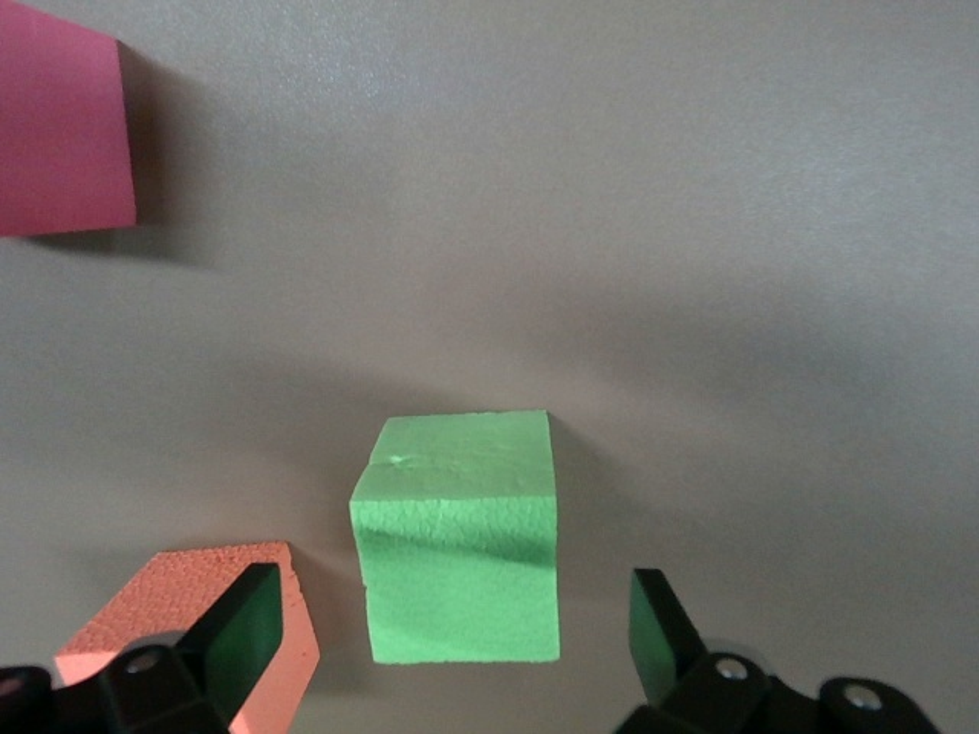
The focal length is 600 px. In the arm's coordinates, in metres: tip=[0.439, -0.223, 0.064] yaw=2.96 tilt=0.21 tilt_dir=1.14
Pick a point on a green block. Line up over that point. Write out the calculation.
Green block: at (459, 535)
Where the gripper would land: (461, 570)
Offset right in the image ≈ 0.000 m
Offset up in the image ≈ 0.012 m
Image right, in the arm's axes = (cos(yaw), sin(yaw)) = (cos(2.96), sin(2.96)) = (-0.984, 0.181)
Image up, in the arm's axes = (-sin(yaw), cos(yaw)) = (-0.181, -0.984)
Move = offset right * image right + offset up * image up = 0.000 * (-0.984, 0.181) + 0.012 * (-0.181, -0.984) = (-0.002, -0.012) m
Target = tip + move = (0.439, -0.223) + (-0.002, -0.012) = (0.437, -0.235) m
Distance to move = sqrt((-0.002)^2 + (-0.012)^2) = 0.012 m
Already lined up (within 0.02 m)? 0.012 < 0.02, so yes
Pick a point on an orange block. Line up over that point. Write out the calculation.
Orange block: at (191, 581)
Where the gripper would land: (461, 570)
Offset right in the image ≈ -0.110 m
Offset up in the image ≈ -0.033 m
Image right, in the arm's axes = (cos(yaw), sin(yaw)) = (cos(2.96), sin(2.96)) = (-0.984, 0.181)
Image up, in the arm's axes = (-sin(yaw), cos(yaw)) = (-0.181, -0.984)
Move = offset right * image right + offset up * image up = -0.110 * (-0.984, 0.181) + (-0.033) * (-0.181, -0.984) = (0.114, 0.013) m
Target = tip + move = (0.439, -0.223) + (0.114, 0.013) = (0.553, -0.210) m
Distance to move = sqrt(0.114^2 + 0.013^2) = 0.115 m
Already lined up (within 0.02 m)? 0.115 >= 0.02, so no
